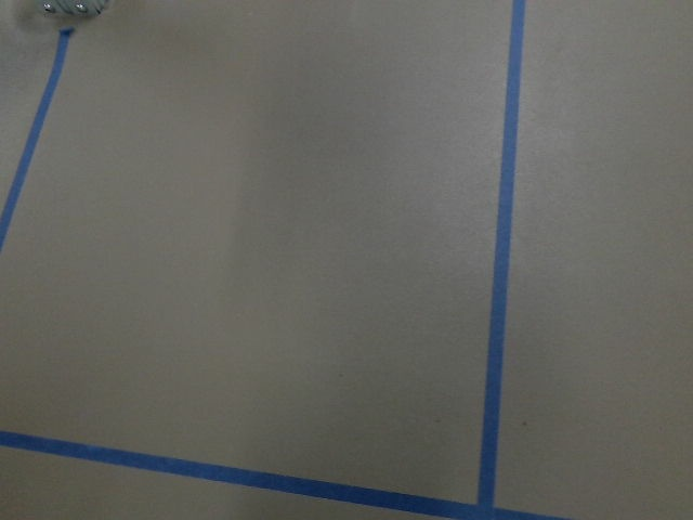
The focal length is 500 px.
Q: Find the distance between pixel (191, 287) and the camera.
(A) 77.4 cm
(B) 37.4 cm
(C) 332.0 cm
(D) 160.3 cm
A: (B)
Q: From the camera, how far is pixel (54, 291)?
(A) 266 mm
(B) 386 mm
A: (B)
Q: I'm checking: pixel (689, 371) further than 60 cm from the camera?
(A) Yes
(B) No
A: (B)
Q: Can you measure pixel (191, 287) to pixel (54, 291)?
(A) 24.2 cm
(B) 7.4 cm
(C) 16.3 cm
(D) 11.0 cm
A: (D)
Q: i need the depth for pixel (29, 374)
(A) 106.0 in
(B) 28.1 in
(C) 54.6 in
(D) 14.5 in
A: (D)
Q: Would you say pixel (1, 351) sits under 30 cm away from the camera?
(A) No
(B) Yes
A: (A)
